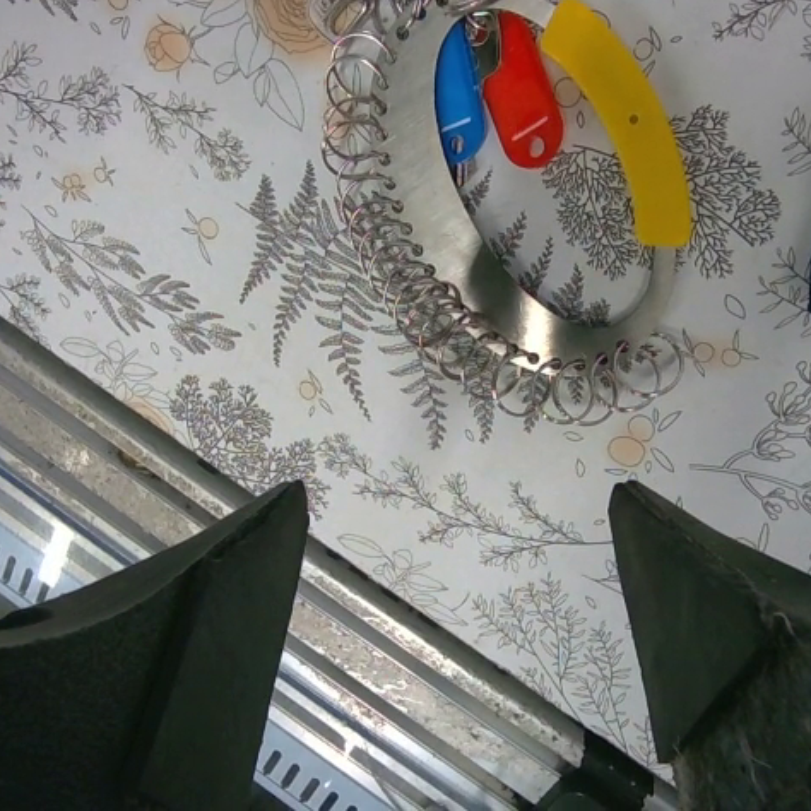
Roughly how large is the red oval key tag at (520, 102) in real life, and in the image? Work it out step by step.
Physical size ≈ 4.1 cm
Edges: (499, 40), (543, 166)
Size in the image = √((543 - 499)² + (166 - 40)²) = 133 px
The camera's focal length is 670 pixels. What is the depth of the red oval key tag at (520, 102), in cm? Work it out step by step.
Depth = focal length · physical size / size in the image = 670 · 4.1 / 133 = 20.7 cm
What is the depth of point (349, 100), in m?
0.231
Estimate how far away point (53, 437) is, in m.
0.308
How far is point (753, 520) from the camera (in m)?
0.234
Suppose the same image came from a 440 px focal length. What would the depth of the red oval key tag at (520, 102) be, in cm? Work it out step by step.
Depth = focal length · physical size / size in the image = 440 · 4.1 / 133 = 13.6 cm
